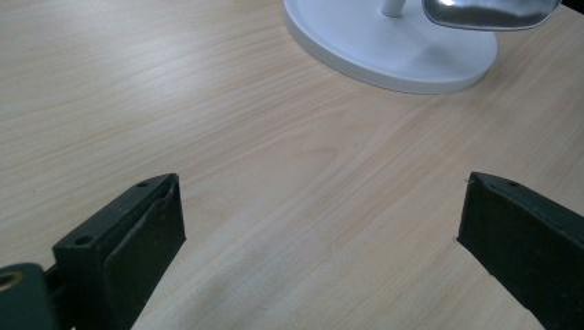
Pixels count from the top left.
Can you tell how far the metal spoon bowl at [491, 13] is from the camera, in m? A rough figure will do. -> Estimated at 0.19m.
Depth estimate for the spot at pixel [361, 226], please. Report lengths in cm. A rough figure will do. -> It's about 17cm away.
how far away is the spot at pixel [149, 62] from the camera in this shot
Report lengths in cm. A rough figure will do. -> Maybe 22cm.
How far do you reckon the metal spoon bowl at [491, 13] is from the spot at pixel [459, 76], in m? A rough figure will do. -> Somewhere around 0.06m.
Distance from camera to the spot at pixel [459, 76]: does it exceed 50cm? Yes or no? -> no
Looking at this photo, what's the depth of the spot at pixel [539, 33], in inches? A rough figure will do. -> Looks like 13in.
